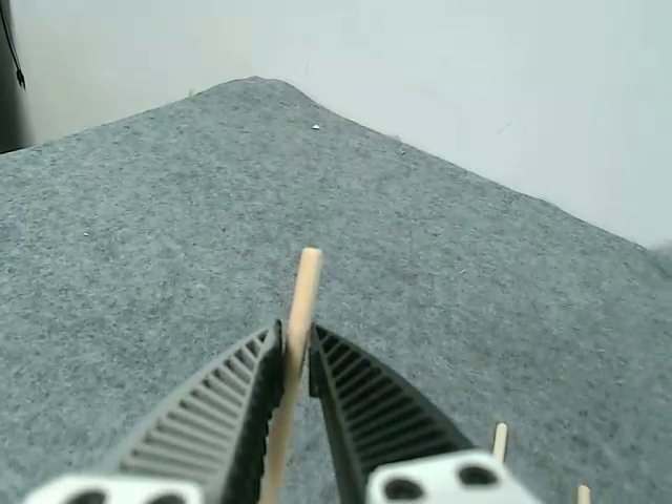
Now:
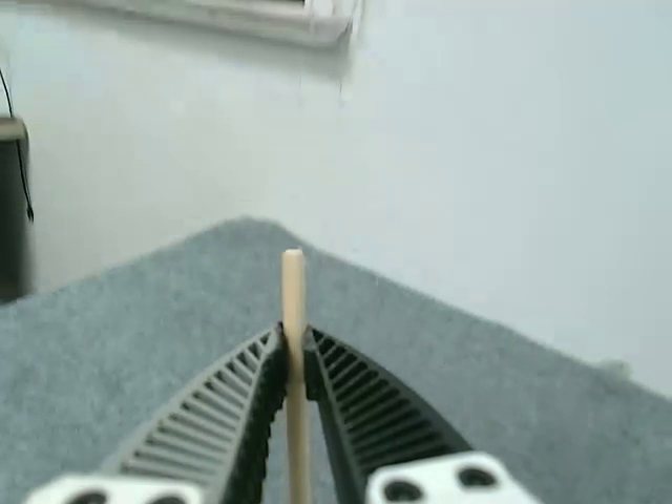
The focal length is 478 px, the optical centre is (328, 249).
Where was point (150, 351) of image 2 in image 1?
[147, 214]
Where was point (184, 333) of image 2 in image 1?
[184, 197]
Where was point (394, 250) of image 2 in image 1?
[424, 114]
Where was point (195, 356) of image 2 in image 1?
[197, 221]
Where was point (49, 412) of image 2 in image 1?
[34, 273]
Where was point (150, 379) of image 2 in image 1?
[147, 243]
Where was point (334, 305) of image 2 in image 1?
[353, 173]
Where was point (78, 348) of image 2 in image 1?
[65, 207]
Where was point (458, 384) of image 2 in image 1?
[490, 261]
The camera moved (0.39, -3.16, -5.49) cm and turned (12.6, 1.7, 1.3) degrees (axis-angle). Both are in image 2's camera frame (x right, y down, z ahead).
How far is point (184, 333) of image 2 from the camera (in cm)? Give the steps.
Same point in image 1: (184, 197)
Lens distortion: small
Corrected for the turn = (184, 197) rotated by (-12.6, -1.7, -1.3) degrees = (168, 306)
Shift in y = 306 - 333 = -27 px
Pixels from centre = 306 - 249 = 57 px
Depth = (focal length * move down - pixels from centre * move ahead) / shift = (478 * (-3.16) - 57 * (-5.49)) / (-27) = (-1510.48 - (-312.93)) / (-27) = -1197.55 / (-27) = 44.4 cm
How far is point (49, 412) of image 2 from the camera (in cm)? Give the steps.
Same point in image 1: (34, 273)
Lens distortion: small
Corrected for the turn = (34, 273) rotated by (-12.6, -1.7, -1.3) degrees = (4, 390)
Shift in x = 4 - 49 = -45 px
Pixels from centre = 4 - 328 = -324 px
Depth = (focal length * move right - pixels from centre * move ahead) / shift = (478 * 0.39 - (-324) * (-5.49)) / (-45) = (186.42 - 1778.76) / (-45) = -1592.34 / (-45) = 35.4 cm
